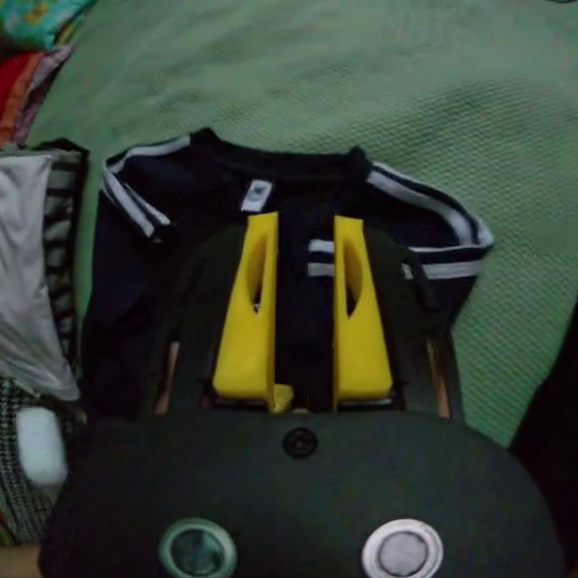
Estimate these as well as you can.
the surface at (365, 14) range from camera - 0.26 m
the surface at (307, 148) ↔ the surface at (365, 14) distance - 0.24 m
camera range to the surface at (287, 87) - 0.29 m
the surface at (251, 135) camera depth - 0.30 m
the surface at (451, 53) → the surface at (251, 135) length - 0.29 m
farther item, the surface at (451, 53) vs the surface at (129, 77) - the surface at (129, 77)
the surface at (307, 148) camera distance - 0.29 m
